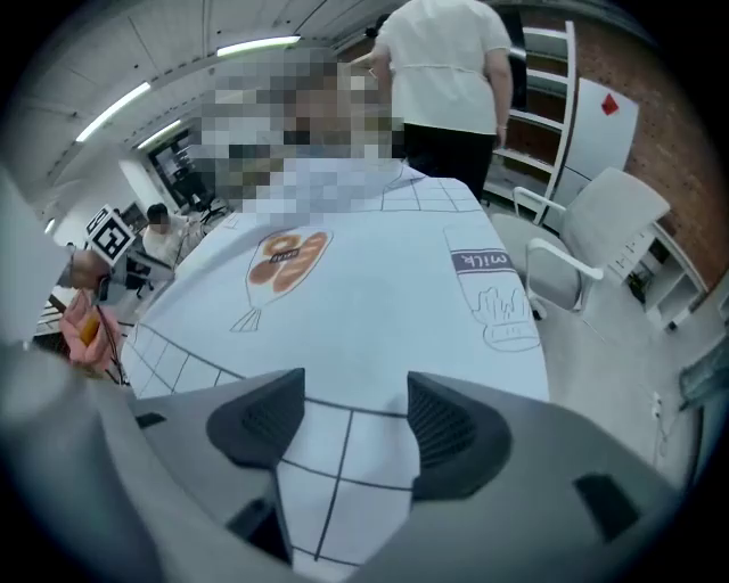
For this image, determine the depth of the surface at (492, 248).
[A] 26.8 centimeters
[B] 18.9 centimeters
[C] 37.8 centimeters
[B]
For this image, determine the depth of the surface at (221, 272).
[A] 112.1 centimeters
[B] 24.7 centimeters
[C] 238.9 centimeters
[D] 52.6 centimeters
[B]
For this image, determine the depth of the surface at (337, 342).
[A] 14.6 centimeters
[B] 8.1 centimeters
[A]
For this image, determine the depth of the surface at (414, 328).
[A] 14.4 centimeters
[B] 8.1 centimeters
[A]
